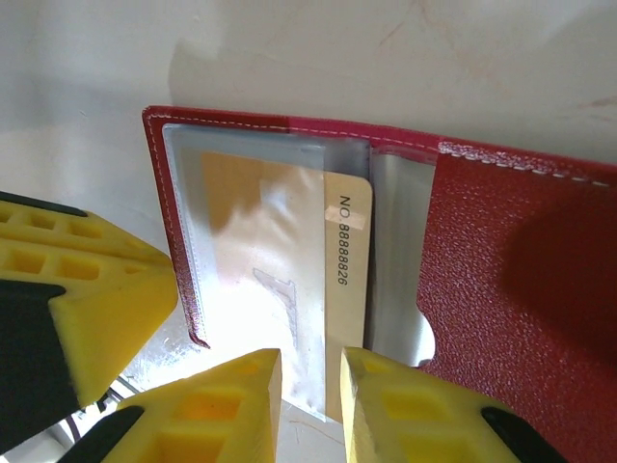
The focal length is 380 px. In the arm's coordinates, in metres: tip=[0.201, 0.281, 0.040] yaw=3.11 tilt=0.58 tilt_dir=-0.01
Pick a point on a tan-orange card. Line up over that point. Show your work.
Tan-orange card: pixel (349, 280)
Where the gripper would land: (347, 324)
Gap right in the picture ≈ 0.000 m
Gap up in the picture ≈ 0.015 m
Picture right, in the arm's axes = (cos(yaw), sin(yaw)) = (cos(3.11), sin(3.11)) = (-1.000, 0.032)
Picture up, in the arm's axes = (-sin(yaw), cos(yaw)) = (-0.032, -1.000)
Move = gap right × picture right + gap up × picture up = 0.000 × (-1.000, 0.032) + 0.015 × (-0.032, -1.000) = (0.000, -0.015) m
New position = tip + move = (0.201, 0.281) + (0.000, -0.015) = (0.201, 0.266) m
Distance to move = √(0.000² + (-0.015)²) = 0.015 m
Lined up to begin with (within 0.02 m)? 0.015 < 0.02, so yes
